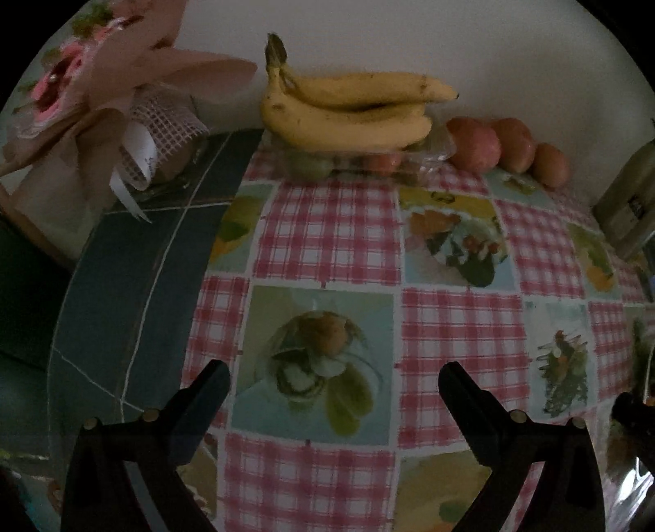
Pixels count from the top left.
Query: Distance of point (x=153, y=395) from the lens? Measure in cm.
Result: about 15.5 centimetres
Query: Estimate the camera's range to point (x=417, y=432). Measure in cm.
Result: about 14.0 centimetres
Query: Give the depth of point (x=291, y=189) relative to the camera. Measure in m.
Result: about 0.255 metres
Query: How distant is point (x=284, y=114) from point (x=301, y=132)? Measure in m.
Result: about 0.025 metres
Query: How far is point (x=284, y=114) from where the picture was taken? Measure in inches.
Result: about 7.7 inches
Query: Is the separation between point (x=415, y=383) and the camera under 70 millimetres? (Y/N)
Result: N
